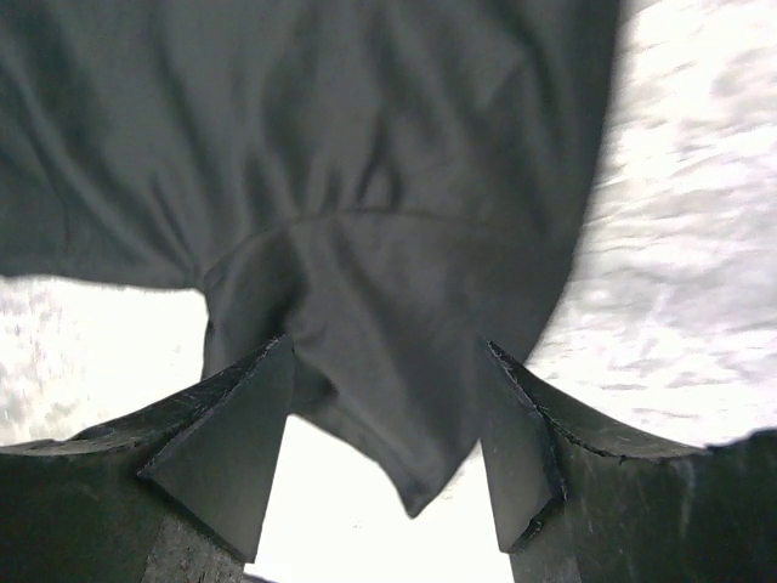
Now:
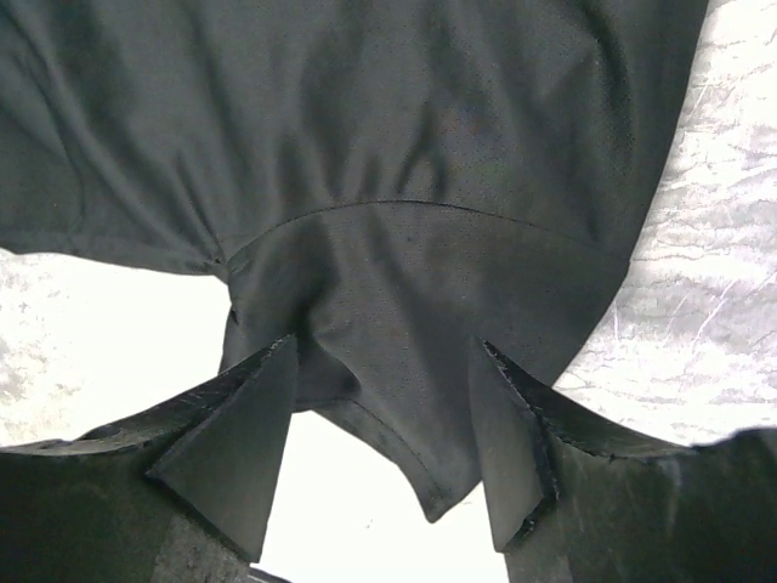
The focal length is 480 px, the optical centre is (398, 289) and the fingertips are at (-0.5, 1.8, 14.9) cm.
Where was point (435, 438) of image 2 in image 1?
[410, 436]
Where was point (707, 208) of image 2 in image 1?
[647, 199]
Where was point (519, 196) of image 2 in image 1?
[468, 198]
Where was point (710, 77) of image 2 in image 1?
[638, 77]
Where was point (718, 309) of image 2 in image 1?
[666, 295]
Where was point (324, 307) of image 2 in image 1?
[298, 315]
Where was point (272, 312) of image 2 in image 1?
[248, 322]
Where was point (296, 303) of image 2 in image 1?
[270, 311]
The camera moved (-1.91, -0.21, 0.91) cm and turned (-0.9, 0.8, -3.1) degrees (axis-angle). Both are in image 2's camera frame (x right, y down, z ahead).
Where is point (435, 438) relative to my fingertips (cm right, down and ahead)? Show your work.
Same point in image 1: (410, 436)
Lens distortion: small
Without the rotation = (410, 436) rotated by (0.9, -0.8, 3.1) degrees = (396, 428)
Shift in x = 396 - 435 = -39 px
Pixels from centre = 396 - 398 = -2 px
Depth = (focal length × move right - pixels from centre × move ahead) / shift = (480 × (-1.91) - (-2) × 0.91) / (-39) = (-916.8 - (-1.82)) / (-39) = -914.98 / (-39) = 23.5 cm
Right of the camera = (x - centre x) × depth / focal length = (435 - 398) × 23.5 / 480 = 1.8 cm
Down from the camera = (y - centre y) × depth / focal length = (438 - 289) × 23.5 / 480 = 7.3 cm
Offset = (right, down, depth) - fingertips = (1.8, 7.3, 23.5) - (-0.5, 1.8, 14.9) = (2.3, 5.5, 8.6) cm
Between the fingers? no
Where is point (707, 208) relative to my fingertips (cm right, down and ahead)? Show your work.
Same point in image 1: (647, 199)
Lens distortion: small
Without the rotation = (647, 199) rotated by (0.9, -0.8, 3.1) degrees = (644, 205)
Shift in x = 644 - 707 = -63 px
Pixels from centre = 644 - 398 = 246 px
Depth = (focal length × move right - pixels from centre × move ahead) / shift = (480 × (-1.91) - 246 × 0.91) / (-63) = (-916.8 - 223.86) / (-63) = -1140.66 / (-63) = 18.1 cm
Right of the camera ≈ 11.8 cm
Down from the camera ≈ -3.1 cm
Offset = (right, down, depth) - fingertips = (11.8, -3.1, 18.1) - (-0.5, 1.8, 14.9) = (12.3, -4.9, 3.2) cm
Between the fingers? no
